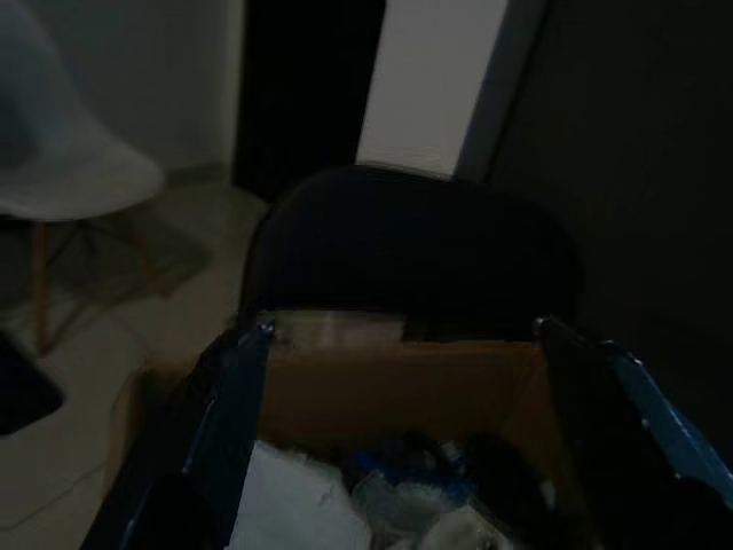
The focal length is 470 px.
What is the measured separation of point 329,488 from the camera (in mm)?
453

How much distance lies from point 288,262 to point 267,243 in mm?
32

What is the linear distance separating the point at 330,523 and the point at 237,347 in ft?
1.304

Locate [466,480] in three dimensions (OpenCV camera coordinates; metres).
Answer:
(0.106, 0.234, 0.522)

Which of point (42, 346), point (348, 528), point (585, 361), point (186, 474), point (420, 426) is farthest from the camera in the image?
point (42, 346)

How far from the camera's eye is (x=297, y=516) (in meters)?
0.419

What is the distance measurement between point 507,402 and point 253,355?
55.0 centimetres

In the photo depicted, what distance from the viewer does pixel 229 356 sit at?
87 mm

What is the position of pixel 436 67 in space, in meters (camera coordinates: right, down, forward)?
(0.078, -0.244, 0.562)

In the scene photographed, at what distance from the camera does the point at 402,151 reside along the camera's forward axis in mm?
616

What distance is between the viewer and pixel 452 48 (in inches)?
21.54

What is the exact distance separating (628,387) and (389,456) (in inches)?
18.71

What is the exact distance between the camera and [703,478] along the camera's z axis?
2.51 inches

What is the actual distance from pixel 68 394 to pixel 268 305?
0.771 meters

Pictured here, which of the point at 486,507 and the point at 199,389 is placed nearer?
the point at 199,389

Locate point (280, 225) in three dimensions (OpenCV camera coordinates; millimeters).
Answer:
(-102, -51, 524)

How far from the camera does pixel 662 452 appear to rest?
67mm

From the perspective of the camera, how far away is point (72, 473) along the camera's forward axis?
2.894 feet

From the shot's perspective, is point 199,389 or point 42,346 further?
point 42,346

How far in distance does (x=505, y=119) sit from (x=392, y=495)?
1.639ft

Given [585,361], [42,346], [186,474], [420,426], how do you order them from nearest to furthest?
[186,474] < [585,361] < [420,426] < [42,346]

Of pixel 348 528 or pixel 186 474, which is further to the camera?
pixel 348 528

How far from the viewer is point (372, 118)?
62.5cm
